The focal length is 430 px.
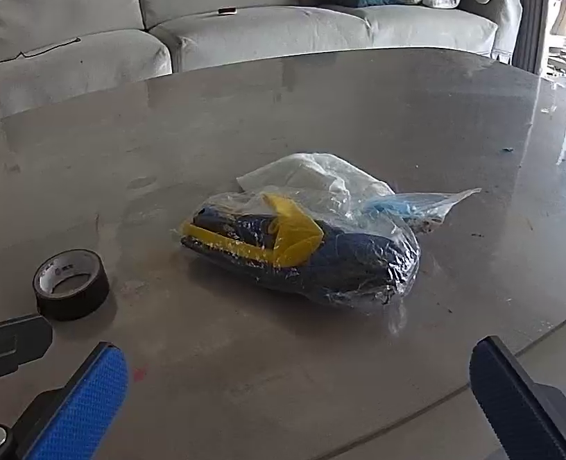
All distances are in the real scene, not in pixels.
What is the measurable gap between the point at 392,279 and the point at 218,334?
3.74 inches

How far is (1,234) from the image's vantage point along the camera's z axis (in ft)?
1.008

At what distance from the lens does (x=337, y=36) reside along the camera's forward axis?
1372 millimetres

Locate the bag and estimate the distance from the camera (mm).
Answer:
(307, 252), 225 mm

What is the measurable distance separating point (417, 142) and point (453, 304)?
229 mm

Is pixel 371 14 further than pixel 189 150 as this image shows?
Yes

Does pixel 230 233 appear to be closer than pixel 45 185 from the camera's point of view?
Yes

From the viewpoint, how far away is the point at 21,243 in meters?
0.297

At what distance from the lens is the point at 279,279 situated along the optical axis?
23.3 cm

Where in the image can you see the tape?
(73, 285)

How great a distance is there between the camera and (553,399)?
72 mm

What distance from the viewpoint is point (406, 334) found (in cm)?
21.4

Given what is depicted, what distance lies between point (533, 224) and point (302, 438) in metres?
0.241

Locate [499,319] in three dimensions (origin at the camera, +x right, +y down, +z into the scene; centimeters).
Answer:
(12.2, 5.1, 21.6)

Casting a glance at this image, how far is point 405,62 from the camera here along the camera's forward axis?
2.355ft

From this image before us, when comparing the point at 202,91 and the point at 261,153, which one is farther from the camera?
the point at 202,91

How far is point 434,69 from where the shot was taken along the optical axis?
683 millimetres

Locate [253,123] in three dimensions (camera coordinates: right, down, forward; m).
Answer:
(-0.033, -0.119, 0.466)

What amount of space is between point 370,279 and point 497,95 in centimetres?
51.1
